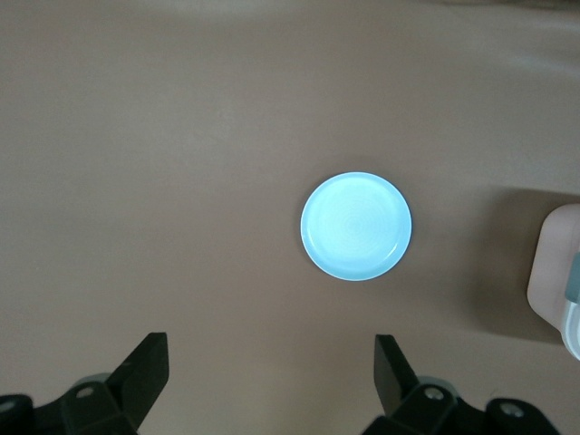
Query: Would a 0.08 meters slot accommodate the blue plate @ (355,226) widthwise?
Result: no
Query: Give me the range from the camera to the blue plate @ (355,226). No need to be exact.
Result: around 61 centimeters
